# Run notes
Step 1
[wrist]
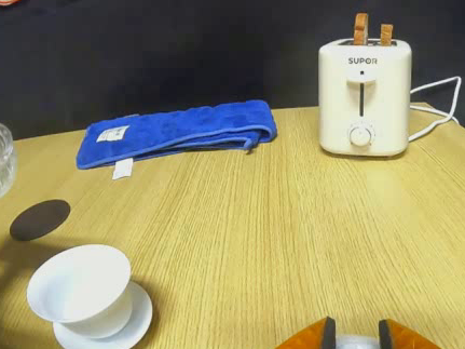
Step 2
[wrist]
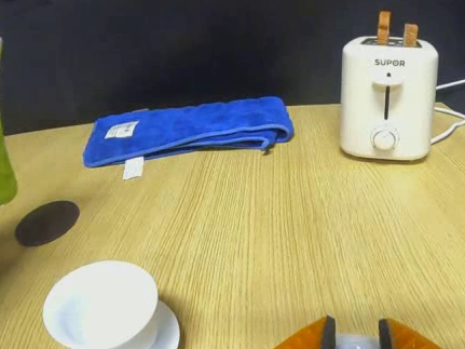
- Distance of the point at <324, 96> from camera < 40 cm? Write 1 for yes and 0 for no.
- 0
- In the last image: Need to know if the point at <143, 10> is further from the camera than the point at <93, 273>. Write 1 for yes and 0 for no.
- 1
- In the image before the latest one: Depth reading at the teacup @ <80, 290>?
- From the lens, the teacup @ <80, 290> is about 22.1 cm away.
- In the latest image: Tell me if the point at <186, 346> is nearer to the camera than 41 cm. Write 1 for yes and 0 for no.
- 1
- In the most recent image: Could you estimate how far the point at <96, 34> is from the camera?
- The z-distance from the camera to the point at <96, 34> is 64.0 cm.
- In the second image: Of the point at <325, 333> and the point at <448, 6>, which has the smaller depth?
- The point at <325, 333> and the point at <448, 6> differ in depth, and the closer of them is the point at <325, 333>.
